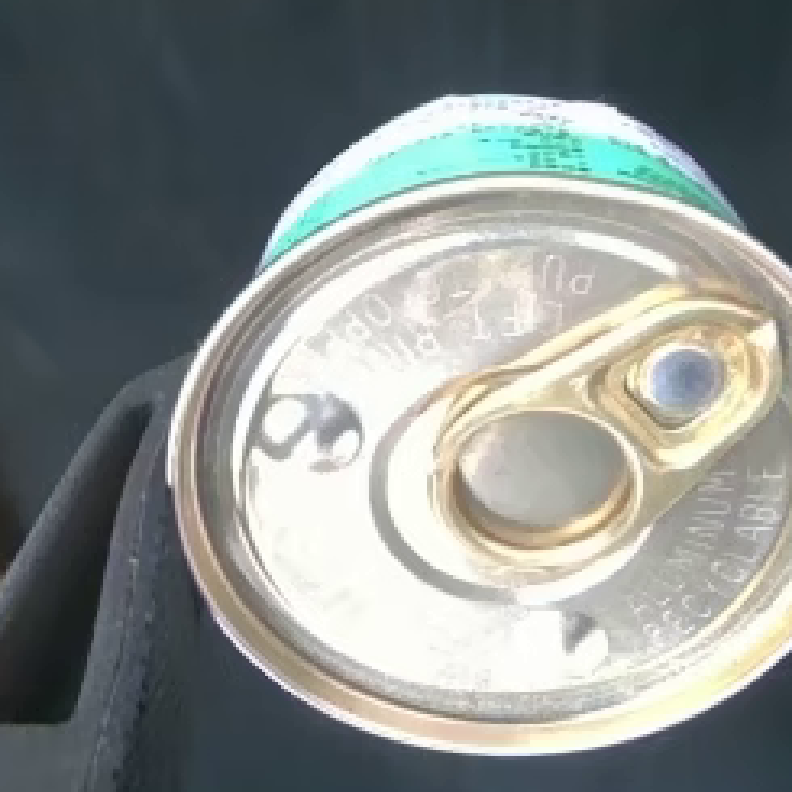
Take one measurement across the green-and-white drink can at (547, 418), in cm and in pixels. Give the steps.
Physical size: about 6.8 cm
Edge pixels: (269, 674), (745, 237)
Size in the image = sqrt((745 - 269)^2 + (674 - 237)^2) = 646 px
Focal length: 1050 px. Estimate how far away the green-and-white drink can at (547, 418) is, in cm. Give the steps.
Depth = focal length * physical size / size in the image = 1050 * 6.8 / 646 = 11.1 cm
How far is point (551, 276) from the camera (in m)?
0.100
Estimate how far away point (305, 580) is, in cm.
11.3
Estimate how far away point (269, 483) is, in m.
0.109
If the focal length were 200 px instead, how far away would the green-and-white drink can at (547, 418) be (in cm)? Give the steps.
Depth = focal length * physical size / size in the image = 200 * 6.8 / 646 = 2.1 cm
